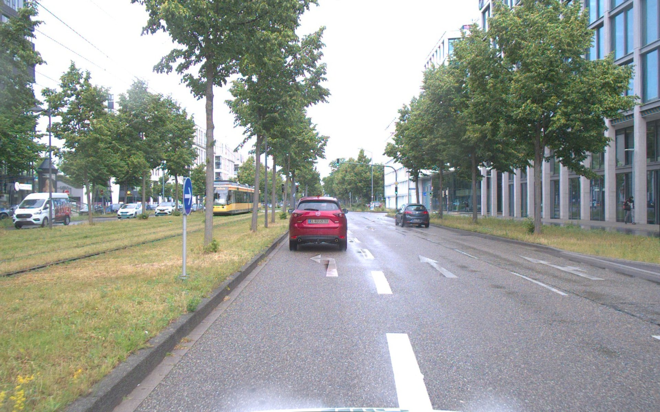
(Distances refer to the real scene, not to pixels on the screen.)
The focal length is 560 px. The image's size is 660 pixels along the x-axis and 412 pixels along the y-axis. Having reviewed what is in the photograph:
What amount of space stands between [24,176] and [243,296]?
4122 centimetres

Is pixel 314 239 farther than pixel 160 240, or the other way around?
pixel 160 240

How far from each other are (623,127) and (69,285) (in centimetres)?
4113

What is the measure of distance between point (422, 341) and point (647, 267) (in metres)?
9.39

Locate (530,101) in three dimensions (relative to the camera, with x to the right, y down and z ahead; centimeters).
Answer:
(758, -375, 2159)

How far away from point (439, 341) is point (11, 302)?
236 inches

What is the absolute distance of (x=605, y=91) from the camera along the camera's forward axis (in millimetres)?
21255

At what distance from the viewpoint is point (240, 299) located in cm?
887

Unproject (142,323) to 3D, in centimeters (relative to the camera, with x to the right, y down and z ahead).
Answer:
(-212, 126, 610)

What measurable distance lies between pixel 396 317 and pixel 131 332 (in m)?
3.52

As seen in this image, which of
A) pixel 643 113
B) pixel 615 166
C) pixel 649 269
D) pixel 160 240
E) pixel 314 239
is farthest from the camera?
pixel 615 166

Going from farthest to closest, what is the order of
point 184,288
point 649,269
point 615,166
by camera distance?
1. point 615,166
2. point 649,269
3. point 184,288

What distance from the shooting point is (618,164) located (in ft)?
136

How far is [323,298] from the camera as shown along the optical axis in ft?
29.4

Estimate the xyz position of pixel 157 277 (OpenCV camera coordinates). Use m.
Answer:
(-3.20, 1.28, 9.99)

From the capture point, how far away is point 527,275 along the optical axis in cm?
1207

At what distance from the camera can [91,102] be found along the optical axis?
3311cm

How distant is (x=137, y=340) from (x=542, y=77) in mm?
20044

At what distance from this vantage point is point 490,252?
16860mm

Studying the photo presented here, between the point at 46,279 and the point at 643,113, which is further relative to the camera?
the point at 643,113

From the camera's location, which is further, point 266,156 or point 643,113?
point 643,113

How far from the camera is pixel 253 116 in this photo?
2357 centimetres

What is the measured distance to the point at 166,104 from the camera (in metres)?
44.0
